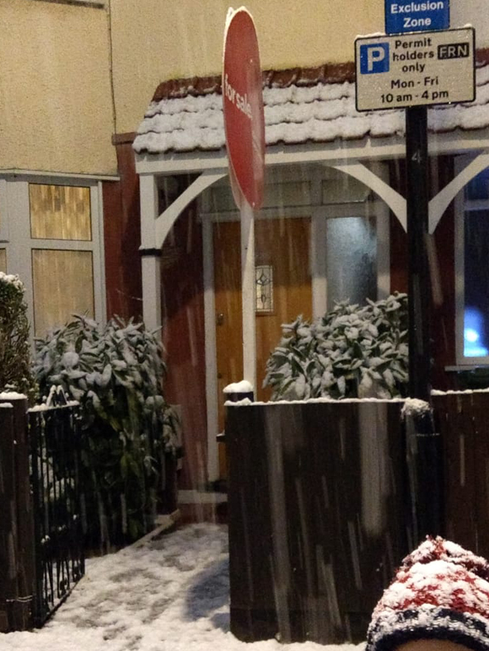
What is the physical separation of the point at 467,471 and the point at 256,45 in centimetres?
299

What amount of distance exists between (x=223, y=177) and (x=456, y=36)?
402 centimetres

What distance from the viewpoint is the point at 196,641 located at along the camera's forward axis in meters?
5.43

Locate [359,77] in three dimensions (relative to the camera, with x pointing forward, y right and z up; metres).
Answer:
(5.14, 0.60, 1.29)

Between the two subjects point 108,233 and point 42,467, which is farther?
point 108,233

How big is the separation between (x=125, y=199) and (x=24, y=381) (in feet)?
12.1

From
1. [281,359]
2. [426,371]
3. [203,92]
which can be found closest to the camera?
[426,371]

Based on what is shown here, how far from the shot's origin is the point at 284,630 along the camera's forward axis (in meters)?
5.31

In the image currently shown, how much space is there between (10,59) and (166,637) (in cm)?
616

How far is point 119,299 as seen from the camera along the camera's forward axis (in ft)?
31.9

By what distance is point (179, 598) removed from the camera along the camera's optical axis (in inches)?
248

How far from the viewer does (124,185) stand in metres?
9.78

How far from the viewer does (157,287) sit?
29.6 ft

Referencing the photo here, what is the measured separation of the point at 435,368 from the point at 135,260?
10.3 feet

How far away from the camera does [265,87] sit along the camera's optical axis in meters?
9.00

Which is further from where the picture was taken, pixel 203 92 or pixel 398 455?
pixel 203 92

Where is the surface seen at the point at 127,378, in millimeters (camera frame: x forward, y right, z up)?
(7738, -933, -425)

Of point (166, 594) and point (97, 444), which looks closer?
point (166, 594)

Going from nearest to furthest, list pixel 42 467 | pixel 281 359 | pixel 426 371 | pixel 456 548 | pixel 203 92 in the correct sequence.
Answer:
pixel 456 548, pixel 426 371, pixel 42 467, pixel 281 359, pixel 203 92

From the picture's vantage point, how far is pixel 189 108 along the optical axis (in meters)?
9.11

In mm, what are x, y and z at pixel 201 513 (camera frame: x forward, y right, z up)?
(9003, -404, -1774)

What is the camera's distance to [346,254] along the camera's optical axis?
31.1 ft

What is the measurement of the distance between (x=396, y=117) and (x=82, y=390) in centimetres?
351
